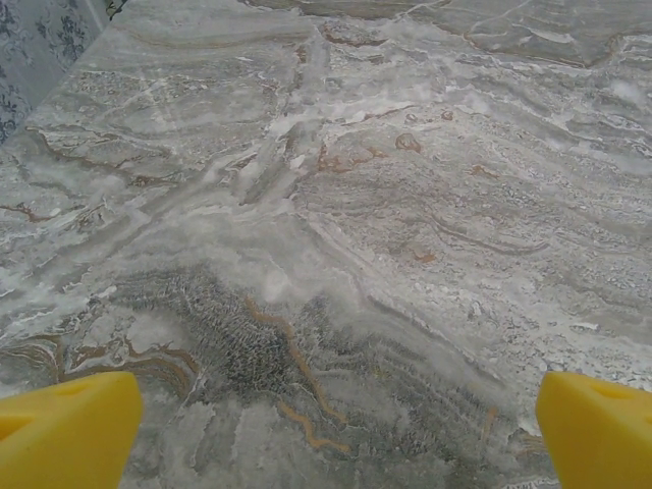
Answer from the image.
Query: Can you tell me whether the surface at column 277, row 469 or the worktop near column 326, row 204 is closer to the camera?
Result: surface at column 277, row 469
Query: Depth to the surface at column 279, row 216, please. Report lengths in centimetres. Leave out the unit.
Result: 19.3
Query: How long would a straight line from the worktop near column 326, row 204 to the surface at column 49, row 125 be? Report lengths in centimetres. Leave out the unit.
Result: 18.6
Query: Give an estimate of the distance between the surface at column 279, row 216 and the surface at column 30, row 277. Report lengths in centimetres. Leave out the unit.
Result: 11.6
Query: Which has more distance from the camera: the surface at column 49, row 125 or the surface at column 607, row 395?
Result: surface at column 49, row 125
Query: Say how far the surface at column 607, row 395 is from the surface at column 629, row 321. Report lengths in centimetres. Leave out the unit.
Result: 10.0
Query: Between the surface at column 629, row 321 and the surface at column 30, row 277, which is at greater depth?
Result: surface at column 30, row 277
